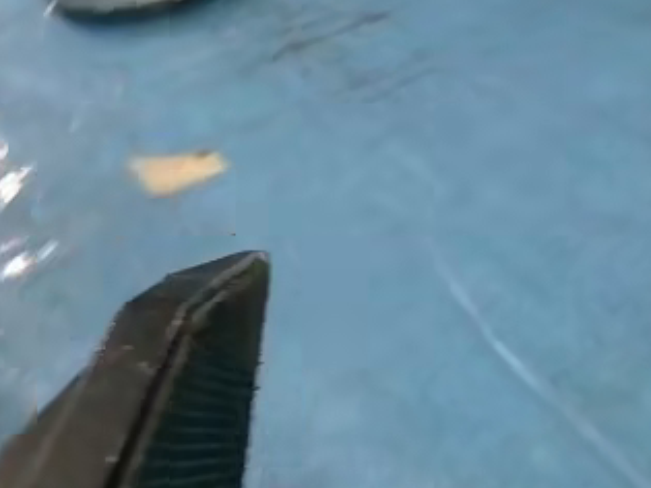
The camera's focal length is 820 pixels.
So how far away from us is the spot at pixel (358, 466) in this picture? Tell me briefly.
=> Its depth is about 17.5 centimetres.
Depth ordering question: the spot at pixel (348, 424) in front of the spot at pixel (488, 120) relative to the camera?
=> Yes.
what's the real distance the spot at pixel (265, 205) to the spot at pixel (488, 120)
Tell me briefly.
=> roughly 8.0 centimetres
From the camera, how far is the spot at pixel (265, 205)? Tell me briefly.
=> About 25.2 centimetres from the camera.
